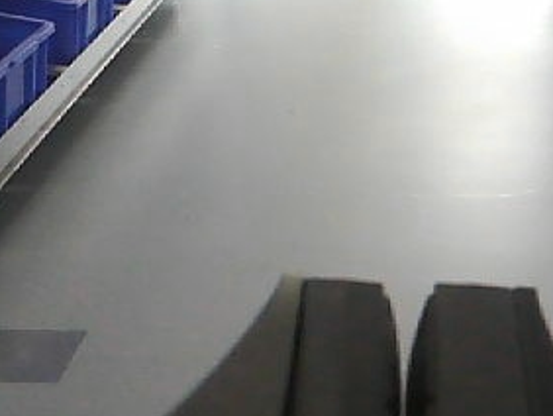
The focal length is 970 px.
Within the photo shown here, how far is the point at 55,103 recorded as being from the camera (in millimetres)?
2138

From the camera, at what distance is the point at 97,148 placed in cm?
236.1

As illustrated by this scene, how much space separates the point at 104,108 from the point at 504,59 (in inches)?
43.50

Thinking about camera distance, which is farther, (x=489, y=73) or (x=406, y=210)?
(x=489, y=73)

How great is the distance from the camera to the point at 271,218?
1995 mm

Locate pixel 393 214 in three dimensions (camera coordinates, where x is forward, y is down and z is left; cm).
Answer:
(197.0, 1.5, -23.9)

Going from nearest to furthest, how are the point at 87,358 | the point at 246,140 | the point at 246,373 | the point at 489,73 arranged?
the point at 246,373
the point at 87,358
the point at 246,140
the point at 489,73

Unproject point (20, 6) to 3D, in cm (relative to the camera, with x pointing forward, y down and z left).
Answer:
(218.9, -44.6, 56.0)

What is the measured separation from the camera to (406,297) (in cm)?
172.6

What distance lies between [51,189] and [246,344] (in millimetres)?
2136

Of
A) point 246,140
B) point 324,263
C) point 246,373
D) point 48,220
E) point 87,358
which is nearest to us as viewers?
point 246,373

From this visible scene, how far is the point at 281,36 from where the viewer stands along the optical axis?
117.03 inches

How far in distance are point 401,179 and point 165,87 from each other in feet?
2.792

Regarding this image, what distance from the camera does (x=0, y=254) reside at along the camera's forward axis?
196.4cm

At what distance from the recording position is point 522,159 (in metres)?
2.127

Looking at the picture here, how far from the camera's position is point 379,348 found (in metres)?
0.111

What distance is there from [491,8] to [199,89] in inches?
41.76

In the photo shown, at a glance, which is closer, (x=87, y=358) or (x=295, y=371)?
(x=295, y=371)

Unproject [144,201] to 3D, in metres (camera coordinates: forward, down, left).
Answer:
(2.109, -0.016, 0.279)

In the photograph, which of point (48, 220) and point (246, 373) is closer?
point (246, 373)

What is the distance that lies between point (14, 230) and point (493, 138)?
1.073 metres

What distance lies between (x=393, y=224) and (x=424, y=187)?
0.166 meters

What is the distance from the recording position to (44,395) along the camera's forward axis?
1.581 meters
